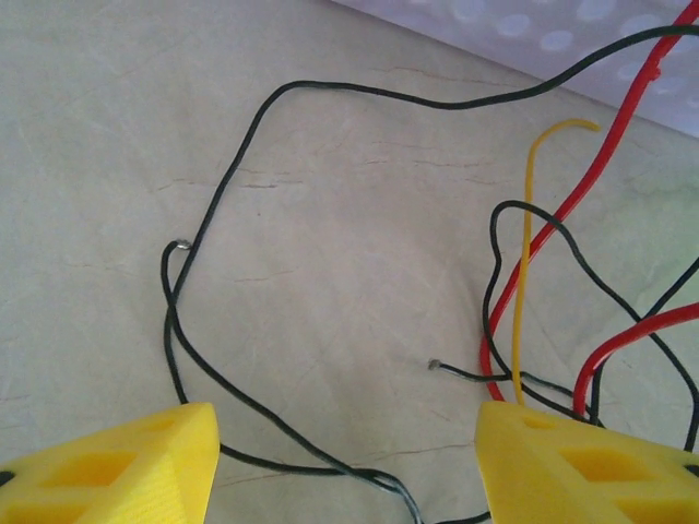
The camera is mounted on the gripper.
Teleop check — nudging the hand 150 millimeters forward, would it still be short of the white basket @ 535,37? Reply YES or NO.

NO

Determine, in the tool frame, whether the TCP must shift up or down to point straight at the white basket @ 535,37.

up

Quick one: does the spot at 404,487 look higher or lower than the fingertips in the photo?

lower

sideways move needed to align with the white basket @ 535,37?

right 0.06 meters

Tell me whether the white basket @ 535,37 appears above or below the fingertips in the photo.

above

